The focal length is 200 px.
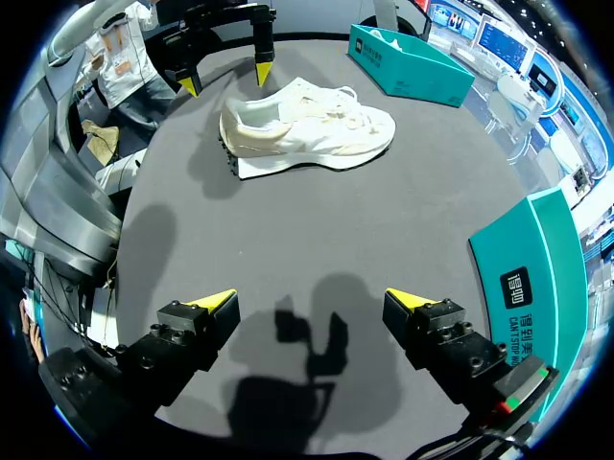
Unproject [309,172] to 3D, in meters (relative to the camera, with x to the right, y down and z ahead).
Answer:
(-0.003, -0.076, 0.314)

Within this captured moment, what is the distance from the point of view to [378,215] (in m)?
0.283

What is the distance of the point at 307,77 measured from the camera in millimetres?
469

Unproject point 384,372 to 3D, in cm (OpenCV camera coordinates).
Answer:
(9.1, 18.9, 18.9)

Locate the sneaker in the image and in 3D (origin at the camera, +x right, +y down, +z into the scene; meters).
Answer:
(307, 129), at (-0.005, -0.120, 0.252)

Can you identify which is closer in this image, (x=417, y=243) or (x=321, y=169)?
(x=417, y=243)

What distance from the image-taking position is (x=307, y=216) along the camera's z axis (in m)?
0.281

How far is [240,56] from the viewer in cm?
58.9

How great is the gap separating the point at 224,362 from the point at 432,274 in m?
0.302

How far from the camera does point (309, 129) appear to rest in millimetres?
252

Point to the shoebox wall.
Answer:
(537, 278)

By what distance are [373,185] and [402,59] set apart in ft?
1.162

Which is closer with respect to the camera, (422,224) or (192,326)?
(192,326)

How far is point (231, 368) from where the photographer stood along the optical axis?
187 mm

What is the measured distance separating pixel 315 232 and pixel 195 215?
18.5 cm

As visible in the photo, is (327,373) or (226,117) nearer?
(327,373)

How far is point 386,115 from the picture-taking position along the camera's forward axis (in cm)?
30.1

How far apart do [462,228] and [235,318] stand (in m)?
0.351

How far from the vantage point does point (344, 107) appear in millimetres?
251
